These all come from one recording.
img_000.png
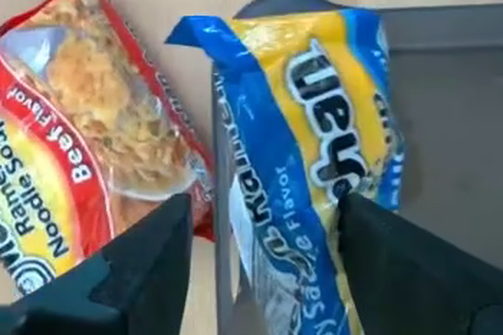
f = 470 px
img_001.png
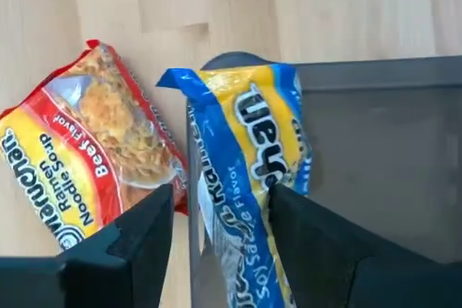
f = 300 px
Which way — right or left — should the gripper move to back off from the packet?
right

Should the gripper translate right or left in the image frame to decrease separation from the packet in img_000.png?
left

